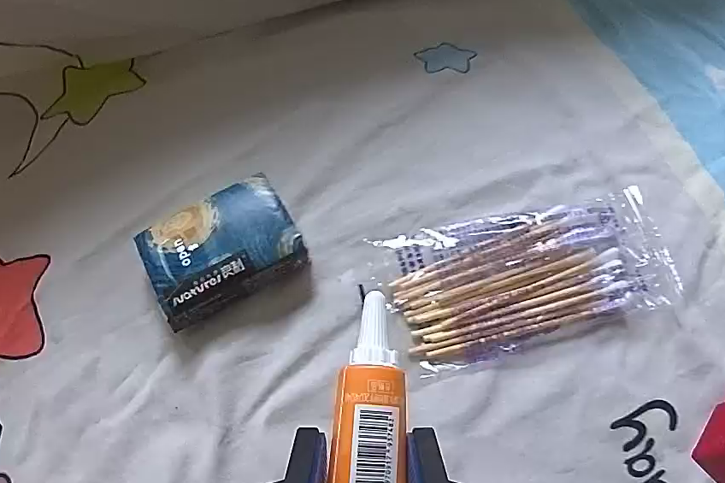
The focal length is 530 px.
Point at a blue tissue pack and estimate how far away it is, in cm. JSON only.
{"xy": [221, 253], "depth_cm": 20.2}
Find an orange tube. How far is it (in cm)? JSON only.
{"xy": [368, 477], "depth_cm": 11.2}
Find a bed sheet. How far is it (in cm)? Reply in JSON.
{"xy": [213, 452], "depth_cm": 19.3}
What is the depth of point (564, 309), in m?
0.21
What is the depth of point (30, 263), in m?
0.23
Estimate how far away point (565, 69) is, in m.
0.27
